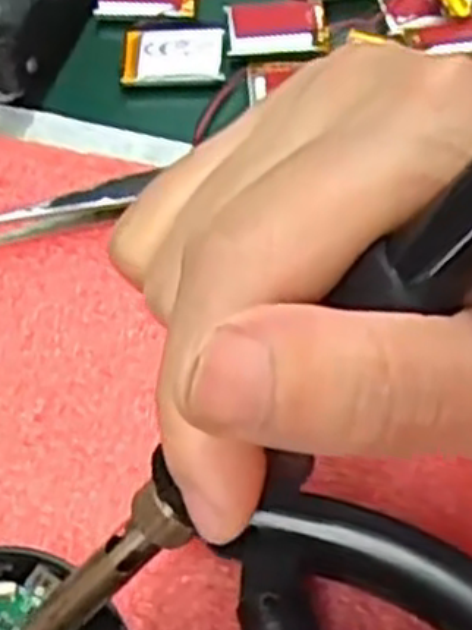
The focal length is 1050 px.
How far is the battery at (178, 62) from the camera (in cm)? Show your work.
Opposite edges: (121, 59), (224, 56)
Real span ≈ 3.1 cm
Span in pixels = √((224 − 121)² + (59 − 56)²) = 103 px
Depth = focal length × real span / span in pixels = 1050 × 3.1 / 103 = 31.6 cm
